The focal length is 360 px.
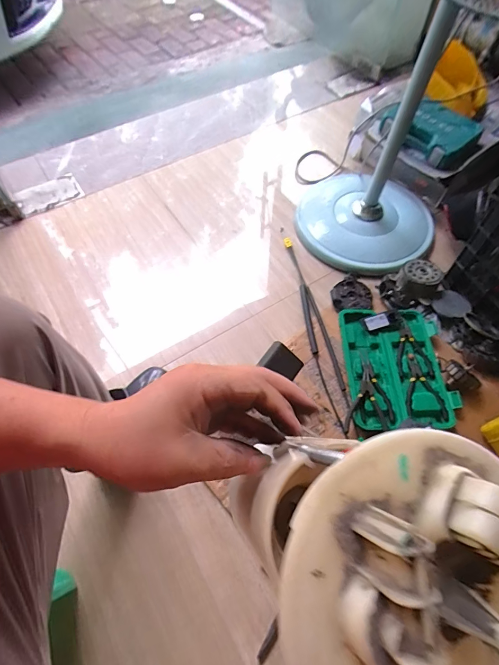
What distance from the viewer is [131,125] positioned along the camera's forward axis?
4.332 ft

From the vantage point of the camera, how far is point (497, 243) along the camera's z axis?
0.821 m

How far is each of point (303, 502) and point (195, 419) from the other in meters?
0.095

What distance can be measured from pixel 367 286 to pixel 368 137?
605 mm

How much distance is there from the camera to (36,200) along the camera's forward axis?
1.085m

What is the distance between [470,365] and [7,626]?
881 mm

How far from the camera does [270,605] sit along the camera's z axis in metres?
0.632

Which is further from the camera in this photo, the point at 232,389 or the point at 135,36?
the point at 135,36

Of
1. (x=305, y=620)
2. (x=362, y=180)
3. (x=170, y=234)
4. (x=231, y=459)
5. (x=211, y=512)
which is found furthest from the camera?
(x=362, y=180)

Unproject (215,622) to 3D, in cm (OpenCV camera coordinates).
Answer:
(-5.8, 50.3, 62.5)

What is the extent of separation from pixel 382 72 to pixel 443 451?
207.0 cm

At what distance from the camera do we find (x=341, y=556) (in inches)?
5.17

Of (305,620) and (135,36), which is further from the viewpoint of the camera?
(135,36)

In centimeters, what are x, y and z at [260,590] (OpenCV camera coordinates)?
(1.9, 45.9, 64.4)

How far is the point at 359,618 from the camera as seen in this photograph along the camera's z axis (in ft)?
0.390

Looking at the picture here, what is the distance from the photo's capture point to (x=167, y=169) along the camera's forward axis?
127.2 centimetres

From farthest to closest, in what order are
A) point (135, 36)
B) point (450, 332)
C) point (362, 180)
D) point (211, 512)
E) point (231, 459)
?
point (135, 36) → point (362, 180) → point (450, 332) → point (211, 512) → point (231, 459)

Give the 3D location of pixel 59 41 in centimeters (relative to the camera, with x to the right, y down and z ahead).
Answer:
(-86.0, -131.7, 163.2)

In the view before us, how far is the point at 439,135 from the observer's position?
1096 millimetres

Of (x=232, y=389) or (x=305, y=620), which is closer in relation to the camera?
(x=305, y=620)

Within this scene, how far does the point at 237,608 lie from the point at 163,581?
0.459 ft

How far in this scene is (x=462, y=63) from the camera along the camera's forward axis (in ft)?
3.789

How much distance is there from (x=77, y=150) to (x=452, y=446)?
55.55 inches
